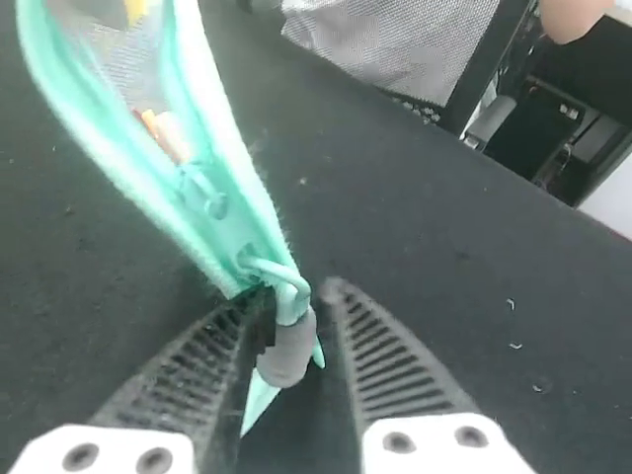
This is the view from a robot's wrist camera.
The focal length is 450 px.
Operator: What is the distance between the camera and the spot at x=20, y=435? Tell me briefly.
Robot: 204 millimetres, roughly.
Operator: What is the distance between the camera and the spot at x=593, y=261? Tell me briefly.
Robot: 370 millimetres, roughly.
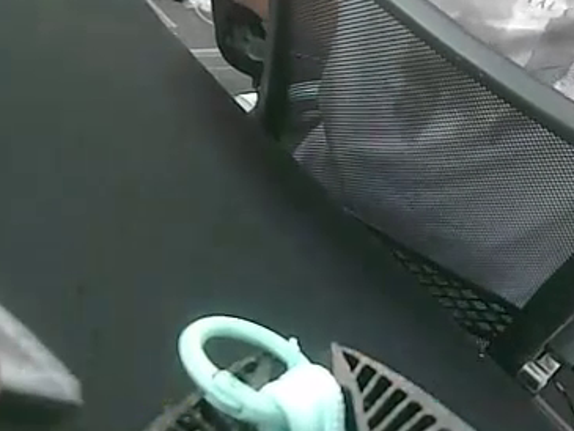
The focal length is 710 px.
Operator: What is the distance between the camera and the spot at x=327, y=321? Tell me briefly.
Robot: 511 millimetres, roughly.
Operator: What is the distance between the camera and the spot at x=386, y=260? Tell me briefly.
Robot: 595 millimetres, roughly.
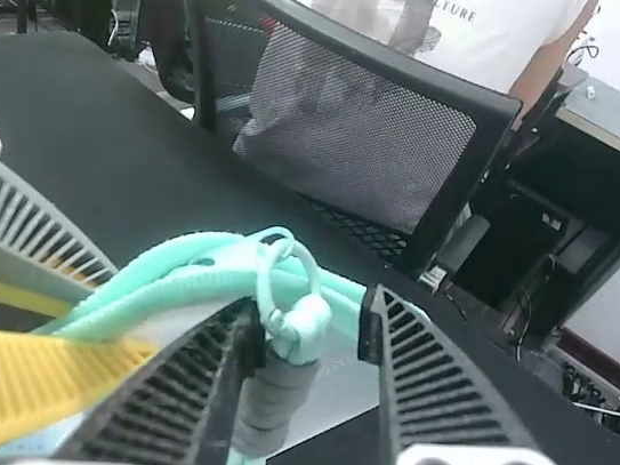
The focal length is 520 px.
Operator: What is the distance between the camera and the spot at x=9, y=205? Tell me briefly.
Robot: 134 millimetres, roughly.
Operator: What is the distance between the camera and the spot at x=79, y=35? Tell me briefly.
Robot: 721 millimetres, roughly.
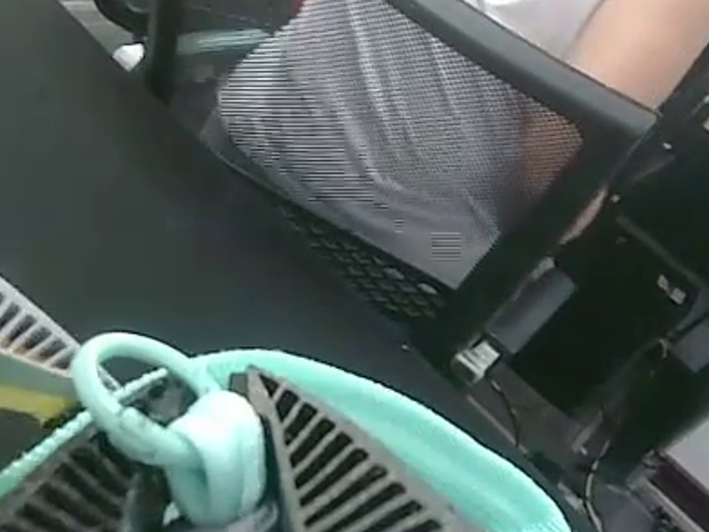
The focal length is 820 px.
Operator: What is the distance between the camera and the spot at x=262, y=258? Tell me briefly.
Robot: 545 millimetres, roughly.
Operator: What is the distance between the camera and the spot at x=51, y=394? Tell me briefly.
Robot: 157 millimetres, roughly.
